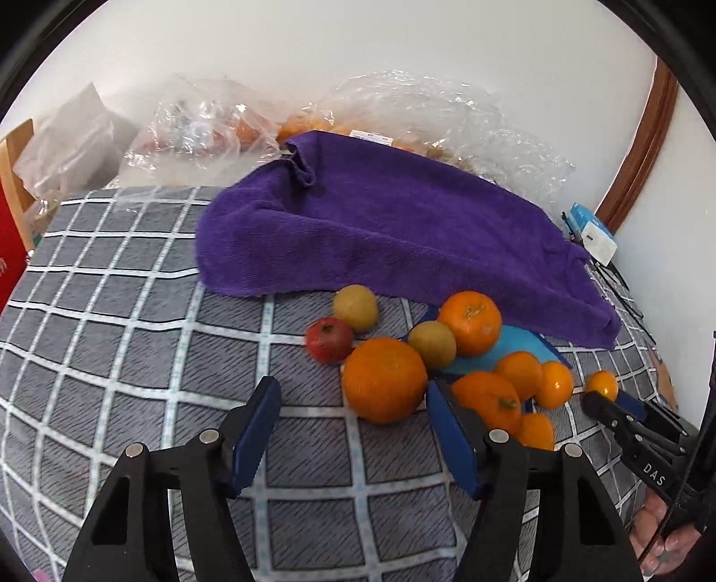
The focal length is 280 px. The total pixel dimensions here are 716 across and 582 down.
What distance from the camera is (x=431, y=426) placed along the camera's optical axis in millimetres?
123

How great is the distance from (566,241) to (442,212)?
0.168 metres

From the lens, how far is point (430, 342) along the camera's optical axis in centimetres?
13.6

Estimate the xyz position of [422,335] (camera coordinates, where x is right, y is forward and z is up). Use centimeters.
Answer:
(3.6, 13.9, -1.3)

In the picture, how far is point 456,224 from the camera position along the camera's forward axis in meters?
0.255

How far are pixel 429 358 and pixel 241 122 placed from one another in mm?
293

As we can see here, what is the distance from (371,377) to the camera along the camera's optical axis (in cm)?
10.9

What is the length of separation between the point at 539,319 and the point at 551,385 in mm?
65

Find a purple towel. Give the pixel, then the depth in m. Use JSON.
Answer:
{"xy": [381, 215], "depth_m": 0.228}

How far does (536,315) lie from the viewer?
178 millimetres

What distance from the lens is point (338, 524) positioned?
87 millimetres

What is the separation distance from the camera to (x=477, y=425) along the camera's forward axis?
7.8 centimetres

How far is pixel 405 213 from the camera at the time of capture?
9.51 inches

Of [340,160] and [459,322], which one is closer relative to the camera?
[459,322]

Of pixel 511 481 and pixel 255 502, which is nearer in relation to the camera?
pixel 511 481

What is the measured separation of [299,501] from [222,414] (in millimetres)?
50

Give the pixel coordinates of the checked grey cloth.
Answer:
[112, 336]

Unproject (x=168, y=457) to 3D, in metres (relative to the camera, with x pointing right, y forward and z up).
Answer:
(-0.058, 0.062, -0.046)

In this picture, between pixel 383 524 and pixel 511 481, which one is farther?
pixel 383 524
